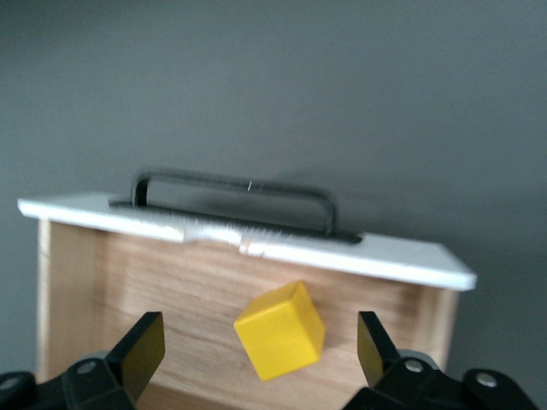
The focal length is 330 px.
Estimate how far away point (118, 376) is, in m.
0.112
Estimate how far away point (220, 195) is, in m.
0.401
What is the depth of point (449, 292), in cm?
20.5
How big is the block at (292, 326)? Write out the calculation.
True size ≈ 6.5 cm
Edge pixels: (245, 349), (318, 314)
Size in pixels = √((318 - 245)² + (349 - 314)²) = 81 px
